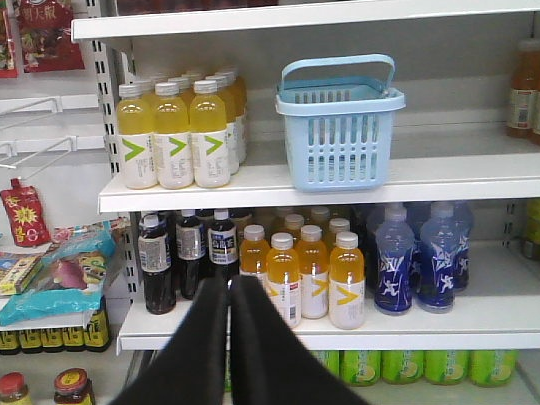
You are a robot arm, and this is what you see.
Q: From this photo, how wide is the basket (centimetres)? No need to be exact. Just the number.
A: 16
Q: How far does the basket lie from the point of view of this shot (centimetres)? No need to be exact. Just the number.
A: 76
